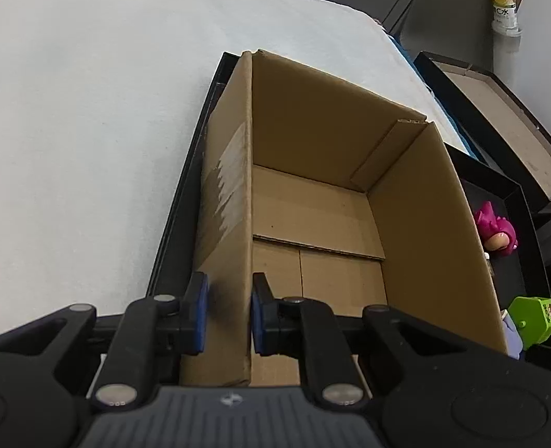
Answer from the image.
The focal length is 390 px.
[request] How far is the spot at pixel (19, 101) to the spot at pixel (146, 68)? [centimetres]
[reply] 12.4
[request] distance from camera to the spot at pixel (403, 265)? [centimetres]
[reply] 27.2
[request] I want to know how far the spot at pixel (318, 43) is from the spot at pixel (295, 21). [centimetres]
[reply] 5.2
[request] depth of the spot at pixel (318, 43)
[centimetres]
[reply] 47.9
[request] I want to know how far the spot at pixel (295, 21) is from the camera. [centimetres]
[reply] 49.0
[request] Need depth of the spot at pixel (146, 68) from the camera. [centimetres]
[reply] 32.4
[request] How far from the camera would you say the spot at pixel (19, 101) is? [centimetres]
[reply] 24.6
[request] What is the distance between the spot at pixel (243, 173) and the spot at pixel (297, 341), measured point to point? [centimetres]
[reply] 8.7
